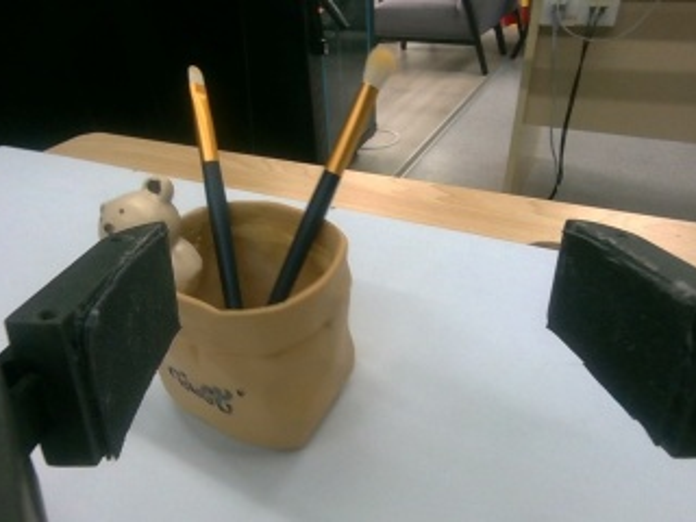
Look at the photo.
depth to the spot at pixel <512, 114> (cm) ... 242.1
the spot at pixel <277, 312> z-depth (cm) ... 14.7
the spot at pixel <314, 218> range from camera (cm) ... 18.1
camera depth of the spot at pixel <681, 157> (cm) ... 194.8
